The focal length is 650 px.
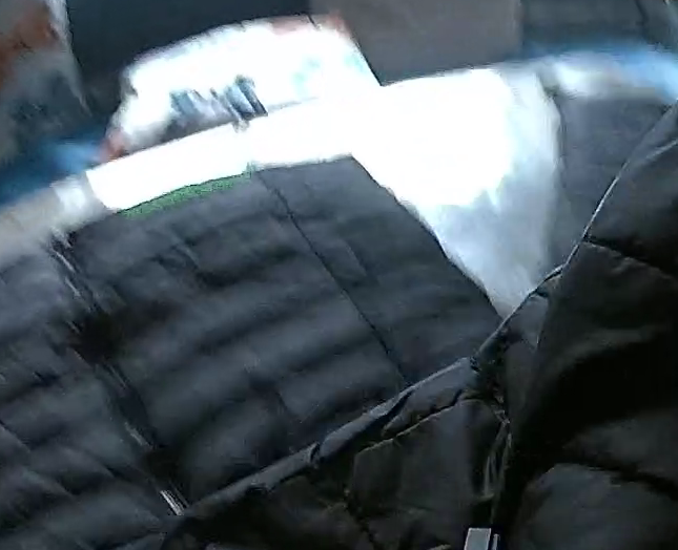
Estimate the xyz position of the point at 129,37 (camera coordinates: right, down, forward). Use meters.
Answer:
(-0.655, -0.697, 1.763)

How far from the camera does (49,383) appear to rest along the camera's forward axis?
34.0 centimetres

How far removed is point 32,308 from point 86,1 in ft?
5.375

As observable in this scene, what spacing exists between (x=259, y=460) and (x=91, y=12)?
1797mm

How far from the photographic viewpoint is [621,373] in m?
0.104

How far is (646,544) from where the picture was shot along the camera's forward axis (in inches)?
3.36

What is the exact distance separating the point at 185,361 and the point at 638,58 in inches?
88.65

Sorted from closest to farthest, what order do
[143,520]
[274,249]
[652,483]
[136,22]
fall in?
[652,483], [143,520], [274,249], [136,22]

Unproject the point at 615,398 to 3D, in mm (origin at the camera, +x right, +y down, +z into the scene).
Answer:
(48, 21, 104)

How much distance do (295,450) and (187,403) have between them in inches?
2.65

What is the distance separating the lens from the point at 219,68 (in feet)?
5.366

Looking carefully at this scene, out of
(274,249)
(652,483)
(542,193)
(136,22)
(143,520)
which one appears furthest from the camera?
(136,22)

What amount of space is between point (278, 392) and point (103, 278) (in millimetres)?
154

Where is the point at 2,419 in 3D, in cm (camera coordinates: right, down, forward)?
(-19.6, 6.9, 32.5)

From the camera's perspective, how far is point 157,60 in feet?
5.941

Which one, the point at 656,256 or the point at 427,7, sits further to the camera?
the point at 427,7

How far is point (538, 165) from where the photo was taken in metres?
0.622

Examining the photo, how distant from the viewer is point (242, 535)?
256mm

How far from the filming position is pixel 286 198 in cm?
40.8

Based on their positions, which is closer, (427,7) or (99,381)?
(99,381)

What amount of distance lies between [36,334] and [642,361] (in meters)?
0.357

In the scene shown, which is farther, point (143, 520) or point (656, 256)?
point (143, 520)

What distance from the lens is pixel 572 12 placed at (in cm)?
210.2
